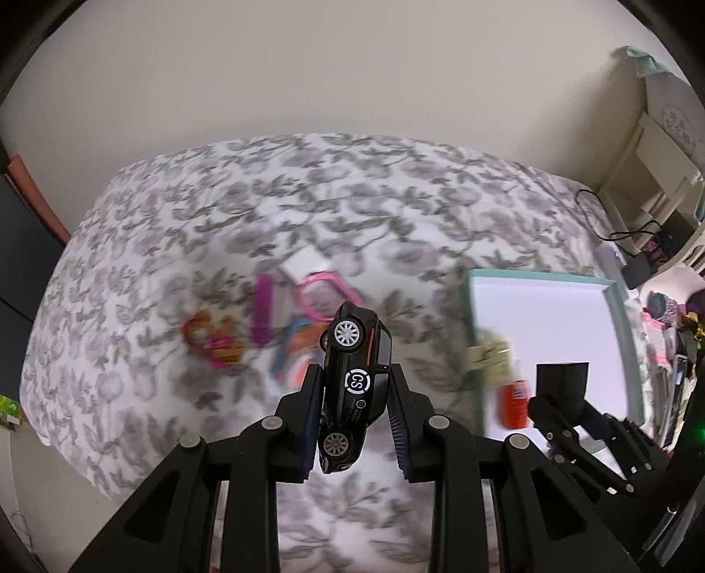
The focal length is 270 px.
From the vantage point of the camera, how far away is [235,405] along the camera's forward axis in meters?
0.24

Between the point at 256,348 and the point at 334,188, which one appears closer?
the point at 256,348

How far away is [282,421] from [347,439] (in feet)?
0.10

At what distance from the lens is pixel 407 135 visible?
453mm

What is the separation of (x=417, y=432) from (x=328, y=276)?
0.21m

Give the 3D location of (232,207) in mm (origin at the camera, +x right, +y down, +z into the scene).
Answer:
(-182, -146, 368)

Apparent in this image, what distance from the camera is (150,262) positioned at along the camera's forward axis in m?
0.33

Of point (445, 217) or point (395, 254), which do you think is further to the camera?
point (445, 217)

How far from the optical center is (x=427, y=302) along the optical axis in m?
0.29

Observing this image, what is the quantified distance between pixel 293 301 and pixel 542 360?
29.8 centimetres

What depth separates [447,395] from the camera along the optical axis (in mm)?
247

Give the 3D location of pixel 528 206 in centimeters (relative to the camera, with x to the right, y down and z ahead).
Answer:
(29.8, -16.3, 36.5)

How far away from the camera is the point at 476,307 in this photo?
285 millimetres

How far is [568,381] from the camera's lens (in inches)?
5.33

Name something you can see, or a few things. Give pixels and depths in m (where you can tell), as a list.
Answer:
- plain cream wall (331,66)
- black cable (620,236)
- grey floral bedspread (309,198): 0.366 m

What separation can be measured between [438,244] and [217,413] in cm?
32.5

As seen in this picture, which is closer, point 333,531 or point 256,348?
point 333,531

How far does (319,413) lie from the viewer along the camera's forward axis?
0.10 m
